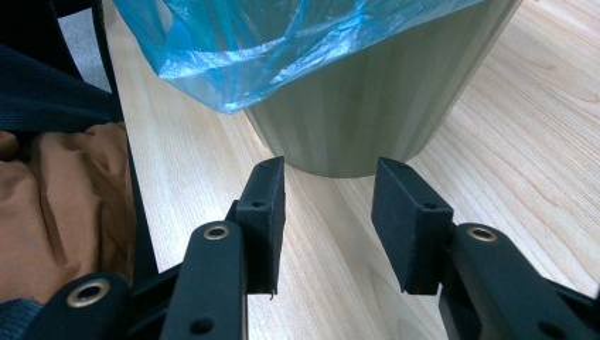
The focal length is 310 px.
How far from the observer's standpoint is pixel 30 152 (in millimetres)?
316

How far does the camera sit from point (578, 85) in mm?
246

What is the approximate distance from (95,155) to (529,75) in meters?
0.42

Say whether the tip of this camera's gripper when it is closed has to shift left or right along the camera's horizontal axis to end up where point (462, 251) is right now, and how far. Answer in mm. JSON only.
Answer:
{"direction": "right", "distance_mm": 26}

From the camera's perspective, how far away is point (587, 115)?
0.760 ft

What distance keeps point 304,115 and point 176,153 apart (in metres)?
0.14

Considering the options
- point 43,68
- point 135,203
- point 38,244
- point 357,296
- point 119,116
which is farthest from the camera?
point 119,116

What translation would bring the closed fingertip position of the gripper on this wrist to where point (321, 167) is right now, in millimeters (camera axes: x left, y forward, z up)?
(-7, 105, 8)

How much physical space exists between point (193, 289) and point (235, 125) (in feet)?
0.73

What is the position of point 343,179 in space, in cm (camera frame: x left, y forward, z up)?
(-3.2, 22.7, -0.7)

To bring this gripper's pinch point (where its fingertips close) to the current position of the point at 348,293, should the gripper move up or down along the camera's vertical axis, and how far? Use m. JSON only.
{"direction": "down", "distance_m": 0.069}

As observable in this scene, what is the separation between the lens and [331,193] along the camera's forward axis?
0.729ft

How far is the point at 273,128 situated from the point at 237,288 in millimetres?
145

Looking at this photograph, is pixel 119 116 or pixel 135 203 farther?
pixel 119 116

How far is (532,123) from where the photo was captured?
0.764 feet

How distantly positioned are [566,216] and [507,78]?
4.85 inches

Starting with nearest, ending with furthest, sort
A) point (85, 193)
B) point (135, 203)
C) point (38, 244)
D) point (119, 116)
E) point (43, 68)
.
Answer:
point (38, 244), point (85, 193), point (135, 203), point (43, 68), point (119, 116)

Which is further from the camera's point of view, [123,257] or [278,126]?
[123,257]

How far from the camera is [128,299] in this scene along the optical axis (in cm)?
5.7

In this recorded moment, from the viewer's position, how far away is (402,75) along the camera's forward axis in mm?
135

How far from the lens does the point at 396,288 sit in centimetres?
18.5

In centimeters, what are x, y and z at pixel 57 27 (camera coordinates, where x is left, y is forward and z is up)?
(30.8, 38.8, 18.0)

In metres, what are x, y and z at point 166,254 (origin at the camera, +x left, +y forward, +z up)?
(0.092, 0.213, -0.059)

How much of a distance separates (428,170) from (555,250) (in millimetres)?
88

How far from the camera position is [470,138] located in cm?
23.3

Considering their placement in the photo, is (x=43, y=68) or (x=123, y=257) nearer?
(x=123, y=257)

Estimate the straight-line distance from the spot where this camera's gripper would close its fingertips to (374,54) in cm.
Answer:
5.8
